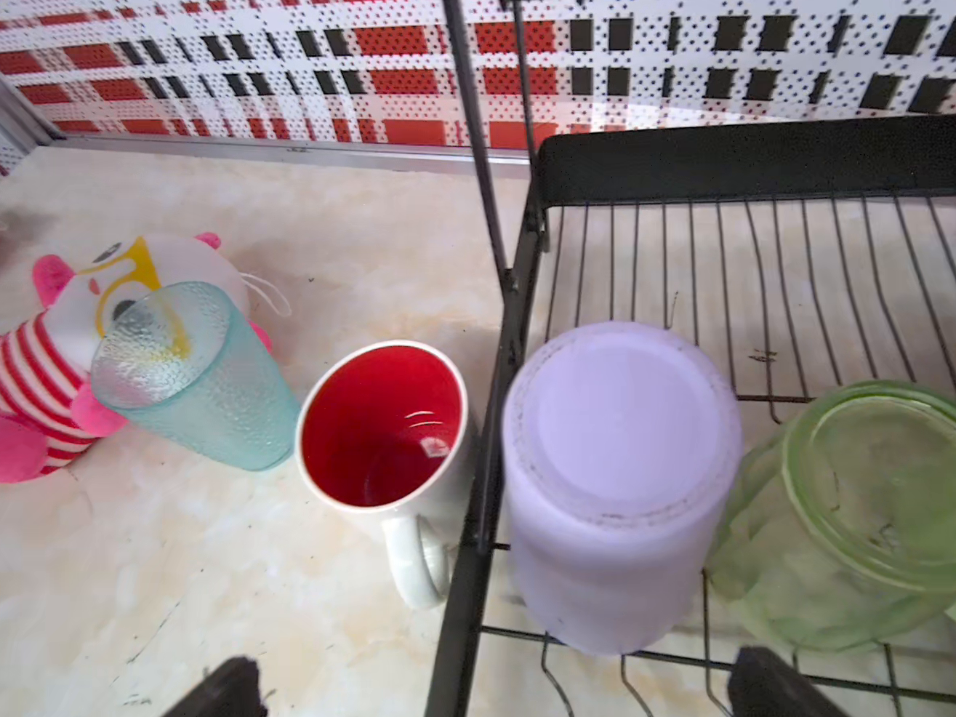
With a horizontal ruler's zero at the left edge of the photo, which has the smaller reading, the lavender cup at (621, 474) or the translucent green tumbler at (885, 503)?
The lavender cup
If the true camera distance of the lavender cup at (621, 474) were mistakenly recorded as the distance of the white red-lined mug at (387, 435), would the recorded value for the white red-lined mug at (387, 435) be too high or too low?
Too low
Switching sharp focus from the lavender cup at (621, 474) to the white red-lined mug at (387, 435), should the focus distance move nearer or farther?
Farther
If the camera image were accidentally flipped horizontally twice, which side of the gripper would the translucent green tumbler at (885, 503) be on, right or left?
Right
In the picture, if the white red-lined mug at (387, 435) slid a little to the right, would the sideways gap between the white red-lined mug at (387, 435) and the lavender cup at (621, 474) widen?
No
